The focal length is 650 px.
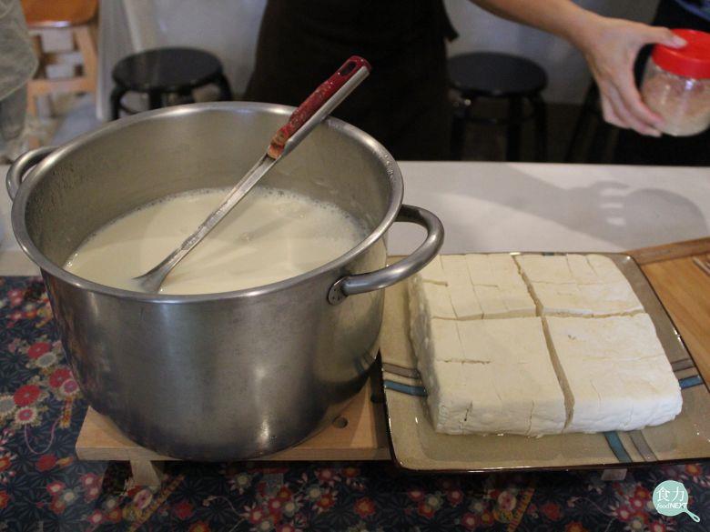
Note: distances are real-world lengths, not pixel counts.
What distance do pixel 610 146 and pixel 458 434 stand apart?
101 inches

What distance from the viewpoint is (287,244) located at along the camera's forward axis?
0.91 metres

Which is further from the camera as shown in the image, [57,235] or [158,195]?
[158,195]

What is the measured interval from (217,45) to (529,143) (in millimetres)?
1554

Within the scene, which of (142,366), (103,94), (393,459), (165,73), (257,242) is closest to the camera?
(142,366)

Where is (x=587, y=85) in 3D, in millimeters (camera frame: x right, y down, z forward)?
(1114, -867, 3092)

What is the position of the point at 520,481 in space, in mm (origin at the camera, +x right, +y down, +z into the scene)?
(207, 271, 811)

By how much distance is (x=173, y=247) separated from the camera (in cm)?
91

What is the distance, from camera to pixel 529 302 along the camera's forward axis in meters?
0.90

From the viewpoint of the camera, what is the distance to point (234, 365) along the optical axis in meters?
0.61

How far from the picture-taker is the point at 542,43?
9.66 feet

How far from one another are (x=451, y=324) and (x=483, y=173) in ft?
2.08

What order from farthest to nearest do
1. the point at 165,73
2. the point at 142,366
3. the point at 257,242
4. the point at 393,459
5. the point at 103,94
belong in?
the point at 103,94 > the point at 165,73 > the point at 257,242 > the point at 393,459 > the point at 142,366

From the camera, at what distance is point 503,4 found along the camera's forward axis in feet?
4.35

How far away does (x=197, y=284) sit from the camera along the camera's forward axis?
808 millimetres

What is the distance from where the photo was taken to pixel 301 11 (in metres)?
1.52

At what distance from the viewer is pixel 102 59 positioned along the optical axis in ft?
8.90

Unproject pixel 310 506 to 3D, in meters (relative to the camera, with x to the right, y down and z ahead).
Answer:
(-0.05, 0.29, 0.78)

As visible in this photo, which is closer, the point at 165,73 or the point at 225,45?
the point at 165,73

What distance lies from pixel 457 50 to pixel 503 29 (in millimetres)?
221

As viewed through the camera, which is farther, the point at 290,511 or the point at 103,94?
the point at 103,94

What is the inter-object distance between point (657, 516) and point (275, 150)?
25.8 inches

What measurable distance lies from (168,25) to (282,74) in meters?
1.52
